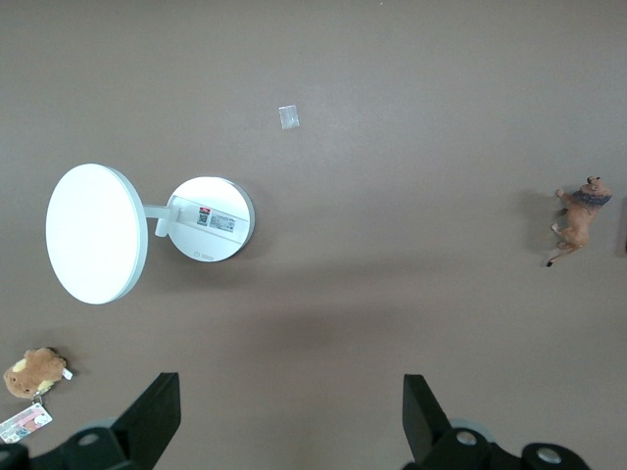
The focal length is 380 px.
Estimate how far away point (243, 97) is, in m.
0.52
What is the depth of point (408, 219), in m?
0.54
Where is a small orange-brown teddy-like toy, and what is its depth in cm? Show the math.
Position in the image: (37, 371)
Opposite edges: (21, 359), (49, 388)
Apparent size = sqrt((49 - 21)^2 + (388 - 359)^2) = 40 px
True size ≈ 5.8 cm
Depth = focal length * true size / apparent size = 380 * 5.8 / 40 = 55.1 cm
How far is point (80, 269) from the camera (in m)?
0.32
